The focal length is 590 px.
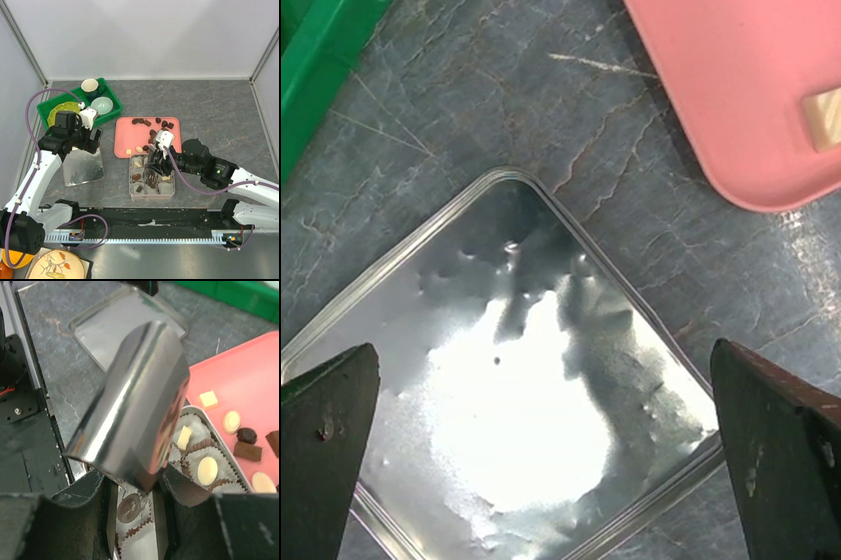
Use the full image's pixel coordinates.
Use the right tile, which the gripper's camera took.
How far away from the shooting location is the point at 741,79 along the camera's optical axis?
0.915ft

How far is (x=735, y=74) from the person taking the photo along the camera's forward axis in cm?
27.9

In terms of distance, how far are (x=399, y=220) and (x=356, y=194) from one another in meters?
0.025

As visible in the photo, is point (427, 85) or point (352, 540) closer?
point (427, 85)

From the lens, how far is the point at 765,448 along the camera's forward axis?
0.112 m

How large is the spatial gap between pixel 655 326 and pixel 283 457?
22.2cm

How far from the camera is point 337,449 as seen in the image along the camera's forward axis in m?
0.119

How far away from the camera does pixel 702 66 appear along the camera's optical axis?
0.915 feet

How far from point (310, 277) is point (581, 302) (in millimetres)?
141

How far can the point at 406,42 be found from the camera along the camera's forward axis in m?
0.289

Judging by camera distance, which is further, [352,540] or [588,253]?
[352,540]

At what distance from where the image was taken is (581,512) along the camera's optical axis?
309mm

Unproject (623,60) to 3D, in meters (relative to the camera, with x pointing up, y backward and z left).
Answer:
(0.105, -0.284, -0.030)

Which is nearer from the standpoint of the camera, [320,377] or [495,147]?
[320,377]

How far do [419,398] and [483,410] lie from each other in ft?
0.113

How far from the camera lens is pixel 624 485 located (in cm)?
30.6

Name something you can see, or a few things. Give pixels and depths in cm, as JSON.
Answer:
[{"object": "bare tin lid", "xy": [511, 553], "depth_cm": 31.4}, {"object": "pink tray", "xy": [738, 56], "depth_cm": 27.8}, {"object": "green crate", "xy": [286, 158], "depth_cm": 27.6}]

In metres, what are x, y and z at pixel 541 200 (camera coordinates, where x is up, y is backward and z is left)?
(0.039, -0.292, 0.010)
